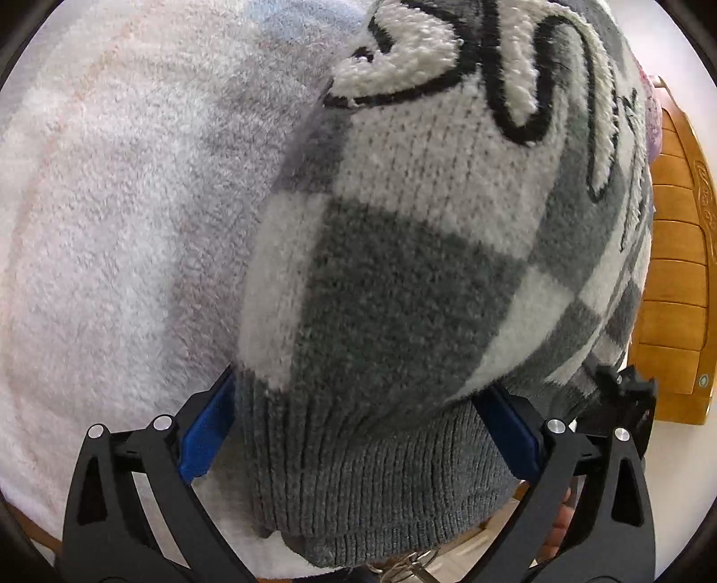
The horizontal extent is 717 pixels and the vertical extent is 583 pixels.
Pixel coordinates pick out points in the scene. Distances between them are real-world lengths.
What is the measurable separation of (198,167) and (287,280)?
68 mm

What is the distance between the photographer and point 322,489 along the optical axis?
0.292ft

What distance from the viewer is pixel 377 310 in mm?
65

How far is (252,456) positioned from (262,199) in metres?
0.100

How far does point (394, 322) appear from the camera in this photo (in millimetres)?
67

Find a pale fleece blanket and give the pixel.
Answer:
[112,224]

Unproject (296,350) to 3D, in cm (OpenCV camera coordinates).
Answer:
(-1.6, 1.6, 6.8)

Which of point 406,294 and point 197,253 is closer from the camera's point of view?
point 406,294

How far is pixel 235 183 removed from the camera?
0.308 feet

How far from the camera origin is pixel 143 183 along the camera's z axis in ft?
0.248

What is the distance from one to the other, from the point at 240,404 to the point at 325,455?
35 mm

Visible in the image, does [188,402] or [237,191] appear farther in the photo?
[237,191]

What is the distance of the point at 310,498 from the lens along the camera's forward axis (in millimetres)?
88

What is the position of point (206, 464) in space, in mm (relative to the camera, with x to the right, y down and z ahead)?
(-48, 55, 64)

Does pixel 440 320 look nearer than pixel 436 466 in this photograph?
Yes

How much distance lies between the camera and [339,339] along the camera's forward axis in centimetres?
6.7

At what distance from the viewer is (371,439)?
91mm
